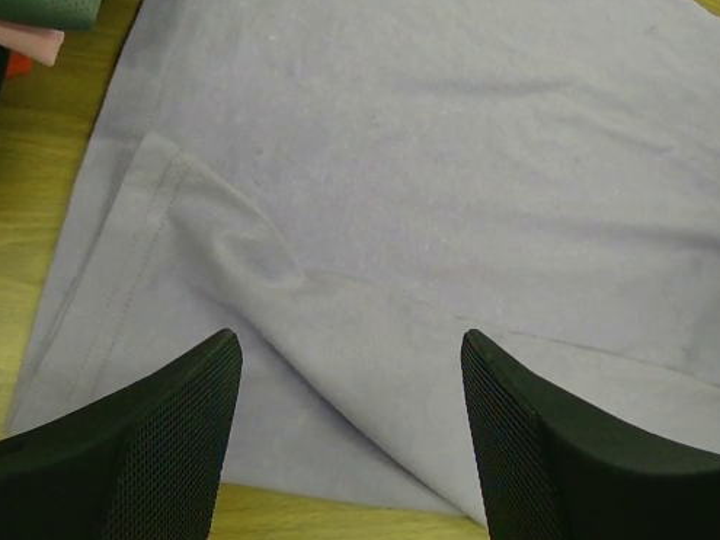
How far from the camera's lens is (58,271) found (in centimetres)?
21.5

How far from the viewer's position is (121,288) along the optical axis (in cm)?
21.9

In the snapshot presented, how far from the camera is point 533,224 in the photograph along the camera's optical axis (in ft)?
0.968

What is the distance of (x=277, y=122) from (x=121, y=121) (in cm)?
6.5

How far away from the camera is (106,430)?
83 mm

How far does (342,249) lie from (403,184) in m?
0.047

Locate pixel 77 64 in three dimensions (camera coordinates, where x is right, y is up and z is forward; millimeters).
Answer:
(-116, 84, 234)

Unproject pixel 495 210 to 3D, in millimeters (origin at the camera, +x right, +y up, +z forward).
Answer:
(69, 30, 289)

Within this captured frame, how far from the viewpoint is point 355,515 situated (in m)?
0.234

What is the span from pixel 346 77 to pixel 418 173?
0.058 m

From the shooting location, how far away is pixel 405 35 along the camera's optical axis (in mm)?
292

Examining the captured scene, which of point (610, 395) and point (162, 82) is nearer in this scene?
point (162, 82)

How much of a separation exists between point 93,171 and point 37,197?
2.3cm

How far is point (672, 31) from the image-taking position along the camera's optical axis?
1.209 ft

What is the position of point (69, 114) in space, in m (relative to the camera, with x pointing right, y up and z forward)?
(-0.117, 0.062, 0.229)

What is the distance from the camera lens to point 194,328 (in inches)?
8.91

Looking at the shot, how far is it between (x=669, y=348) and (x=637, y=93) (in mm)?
156

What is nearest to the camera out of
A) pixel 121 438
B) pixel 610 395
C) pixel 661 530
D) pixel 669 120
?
pixel 661 530

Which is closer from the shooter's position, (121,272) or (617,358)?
(121,272)

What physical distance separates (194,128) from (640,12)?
298 mm

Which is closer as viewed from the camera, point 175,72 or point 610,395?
point 175,72

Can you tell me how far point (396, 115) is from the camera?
11.05 inches

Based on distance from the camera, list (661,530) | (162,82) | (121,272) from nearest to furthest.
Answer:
1. (661,530)
2. (121,272)
3. (162,82)
